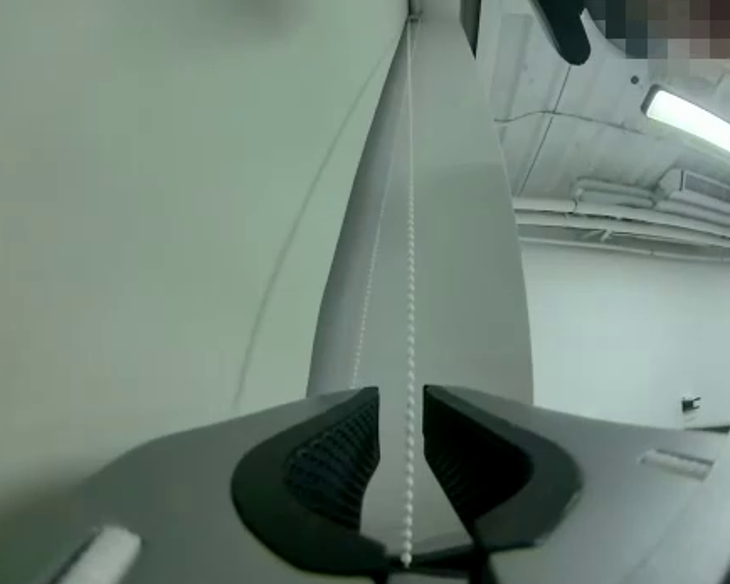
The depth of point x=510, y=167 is 161.5 cm.
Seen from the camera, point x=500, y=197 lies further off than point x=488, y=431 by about 21.7 cm.
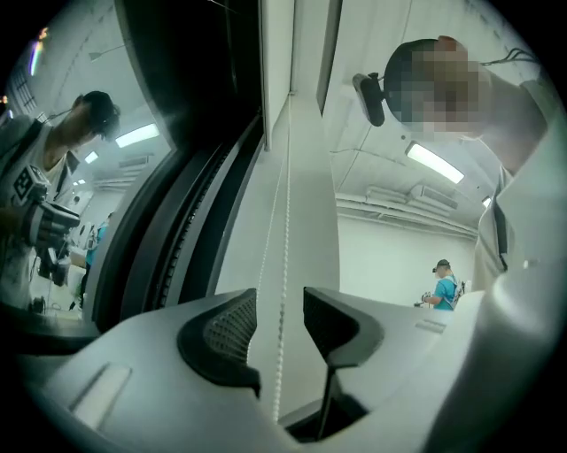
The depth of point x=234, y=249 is 25.4 cm.
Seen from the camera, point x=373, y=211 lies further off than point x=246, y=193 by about 166.7 cm.
